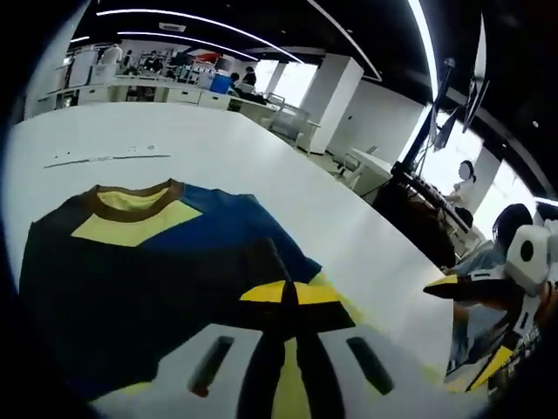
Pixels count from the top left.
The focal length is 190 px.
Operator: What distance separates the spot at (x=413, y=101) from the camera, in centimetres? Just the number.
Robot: 323.7
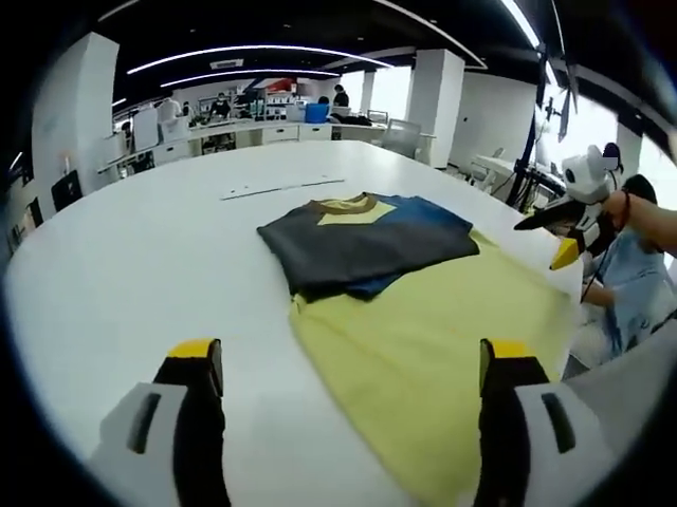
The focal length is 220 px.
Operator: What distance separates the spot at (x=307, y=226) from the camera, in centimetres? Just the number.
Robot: 33.1
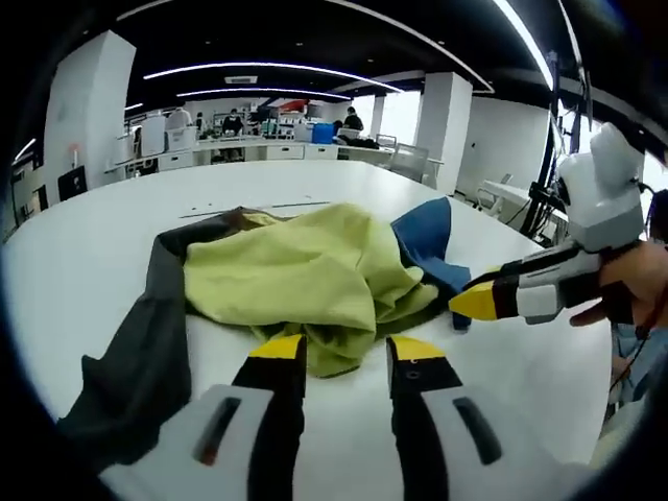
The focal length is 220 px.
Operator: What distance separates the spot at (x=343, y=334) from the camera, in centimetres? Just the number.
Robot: 13.5
